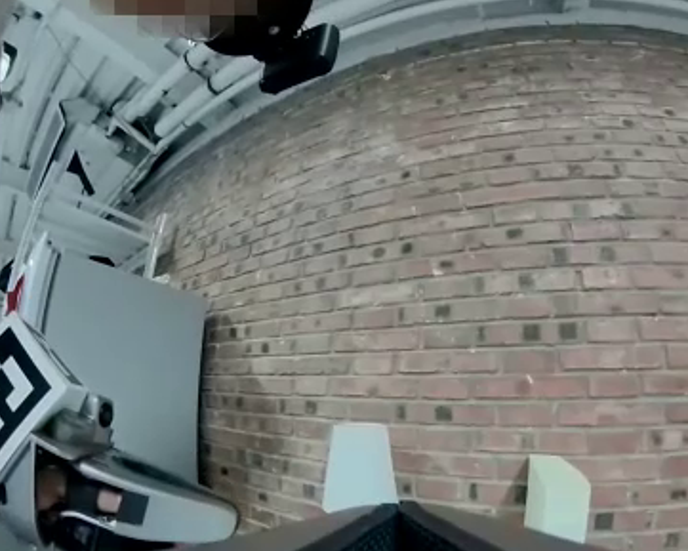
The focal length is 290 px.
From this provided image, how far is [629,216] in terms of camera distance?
490 millimetres

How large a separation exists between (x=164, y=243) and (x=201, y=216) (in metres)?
0.338

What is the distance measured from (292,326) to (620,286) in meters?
0.845

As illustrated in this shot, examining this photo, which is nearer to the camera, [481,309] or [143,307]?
[481,309]

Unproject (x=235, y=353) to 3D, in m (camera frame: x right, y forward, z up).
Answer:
(-0.372, 0.943, -0.247)

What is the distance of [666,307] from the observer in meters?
0.383

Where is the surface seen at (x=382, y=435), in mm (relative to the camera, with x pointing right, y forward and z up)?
(67, 497, -309)

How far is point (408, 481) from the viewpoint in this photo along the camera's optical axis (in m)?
0.523

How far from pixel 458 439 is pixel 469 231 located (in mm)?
493

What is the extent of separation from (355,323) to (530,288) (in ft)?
1.423

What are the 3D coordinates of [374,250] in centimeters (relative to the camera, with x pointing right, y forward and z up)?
(8.1, 79.3, 6.8)

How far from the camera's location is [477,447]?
0.482 m

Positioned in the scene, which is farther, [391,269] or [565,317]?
[391,269]

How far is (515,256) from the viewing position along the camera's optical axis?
59.6 cm

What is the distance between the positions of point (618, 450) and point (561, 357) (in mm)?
233

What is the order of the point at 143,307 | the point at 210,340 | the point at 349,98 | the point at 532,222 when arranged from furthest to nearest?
the point at 349,98
the point at 210,340
the point at 143,307
the point at 532,222

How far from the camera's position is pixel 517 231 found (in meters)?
0.615

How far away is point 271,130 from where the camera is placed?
1332 mm

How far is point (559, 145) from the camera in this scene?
2.103 ft

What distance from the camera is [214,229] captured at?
1268 millimetres

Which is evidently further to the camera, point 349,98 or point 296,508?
point 349,98

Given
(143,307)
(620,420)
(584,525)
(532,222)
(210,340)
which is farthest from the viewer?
(210,340)

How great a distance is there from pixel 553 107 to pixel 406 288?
0.696 metres
